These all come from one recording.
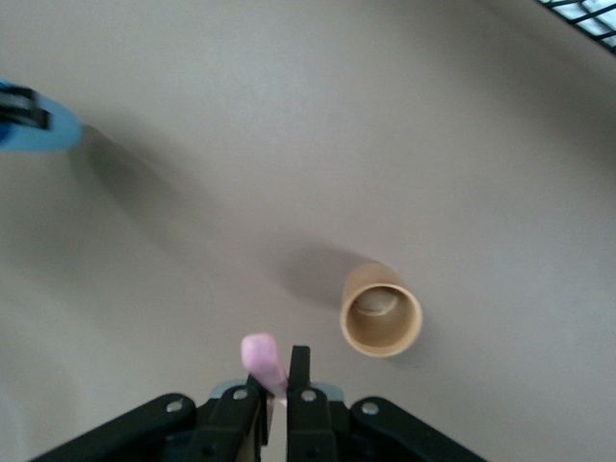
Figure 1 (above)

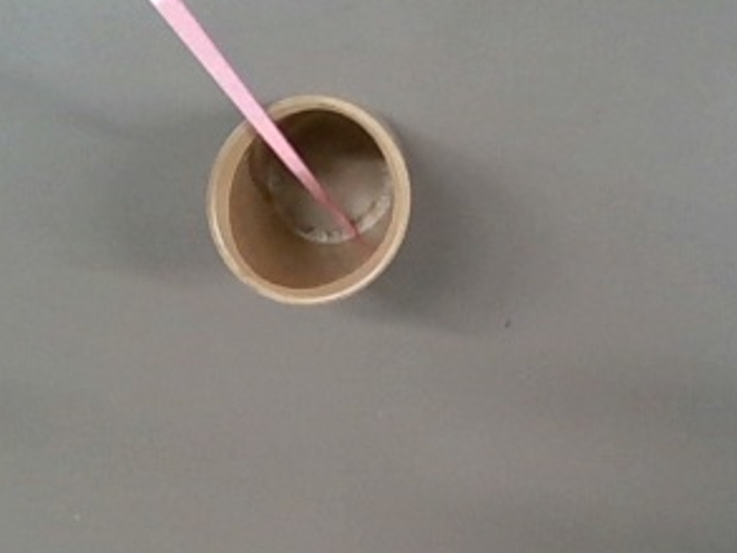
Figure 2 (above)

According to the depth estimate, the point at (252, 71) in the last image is 0.504 m from the camera.
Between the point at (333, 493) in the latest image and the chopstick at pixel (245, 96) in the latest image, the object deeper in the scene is the point at (333, 493) in the latest image.
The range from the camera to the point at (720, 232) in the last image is 0.510 m.
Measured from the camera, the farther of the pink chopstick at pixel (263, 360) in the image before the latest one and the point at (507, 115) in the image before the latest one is the point at (507, 115) in the image before the latest one.
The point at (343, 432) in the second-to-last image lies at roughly 0.107 m from the camera.
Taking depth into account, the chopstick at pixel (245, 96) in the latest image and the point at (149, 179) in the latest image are 0.175 m apart.
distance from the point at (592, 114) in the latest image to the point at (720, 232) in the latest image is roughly 0.092 m
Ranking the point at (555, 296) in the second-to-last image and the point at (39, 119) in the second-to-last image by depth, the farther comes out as the point at (555, 296) in the second-to-last image.
